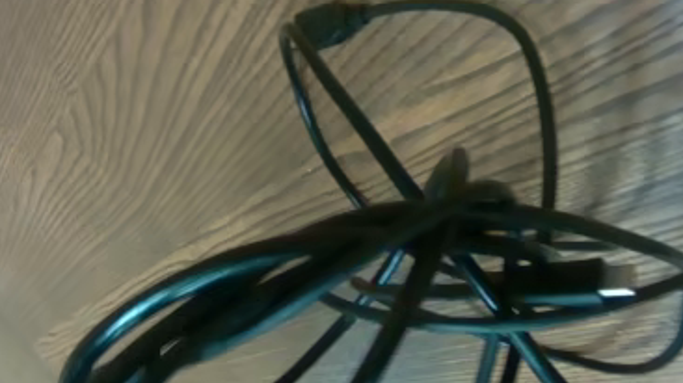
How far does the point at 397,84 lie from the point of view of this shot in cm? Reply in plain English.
The distance between the camera and the point at 397,84 comes out to 25.7 cm.
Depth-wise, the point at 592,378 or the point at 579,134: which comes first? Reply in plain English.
When the point at 592,378 and the point at 579,134 are compared by distance to the camera, the closer is the point at 579,134.
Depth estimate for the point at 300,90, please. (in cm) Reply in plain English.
From the viewpoint of this photo, the point at 300,90 is 28.7 cm away.
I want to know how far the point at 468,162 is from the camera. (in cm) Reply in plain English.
The depth of the point at 468,162 is 25.5 cm.
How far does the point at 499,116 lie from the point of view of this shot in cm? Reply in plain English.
The point at 499,116 is at a depth of 23.9 cm.
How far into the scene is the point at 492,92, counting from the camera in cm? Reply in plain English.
The point at 492,92 lies at roughly 23.5 cm from the camera.
